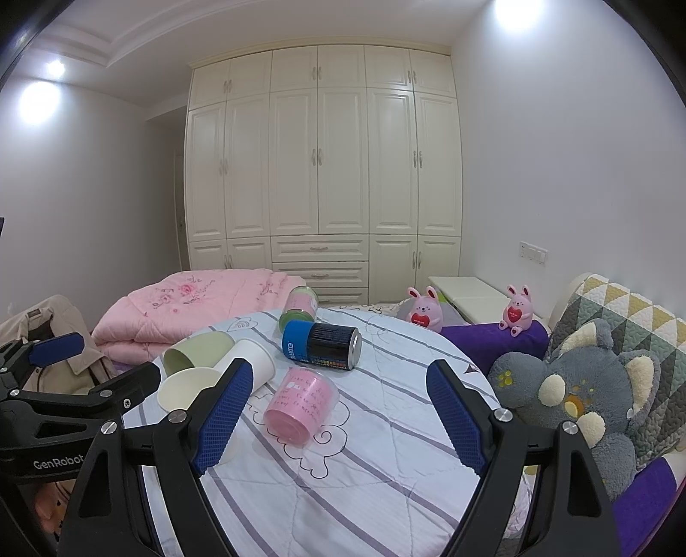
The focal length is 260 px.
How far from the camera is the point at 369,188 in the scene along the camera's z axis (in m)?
1.924

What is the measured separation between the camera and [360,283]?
214.8cm

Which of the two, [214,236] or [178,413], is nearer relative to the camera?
[178,413]

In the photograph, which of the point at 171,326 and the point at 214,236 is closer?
the point at 171,326

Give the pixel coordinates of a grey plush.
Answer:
(579, 394)

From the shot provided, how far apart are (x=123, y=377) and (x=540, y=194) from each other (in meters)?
1.530

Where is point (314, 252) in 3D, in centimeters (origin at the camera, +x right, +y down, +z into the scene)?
(-18.5, -32.9, 207.9)

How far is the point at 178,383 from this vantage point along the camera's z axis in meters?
0.218

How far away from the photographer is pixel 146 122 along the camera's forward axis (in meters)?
2.092

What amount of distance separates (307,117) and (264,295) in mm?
1470

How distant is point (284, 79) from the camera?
1.615 metres

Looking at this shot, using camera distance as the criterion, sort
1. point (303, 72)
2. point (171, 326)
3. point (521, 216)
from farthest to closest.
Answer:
point (303, 72) > point (521, 216) > point (171, 326)

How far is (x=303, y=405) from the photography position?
243mm

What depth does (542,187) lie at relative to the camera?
94.6 centimetres

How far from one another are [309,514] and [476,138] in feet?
7.116

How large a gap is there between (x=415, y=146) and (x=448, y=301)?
1.271 m

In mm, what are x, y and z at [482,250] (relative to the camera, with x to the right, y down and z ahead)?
(1032, -310, 1678)

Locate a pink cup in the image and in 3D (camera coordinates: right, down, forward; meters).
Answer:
[303, 405], at (-0.034, 0.110, 0.243)

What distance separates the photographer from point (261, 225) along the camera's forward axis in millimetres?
2017
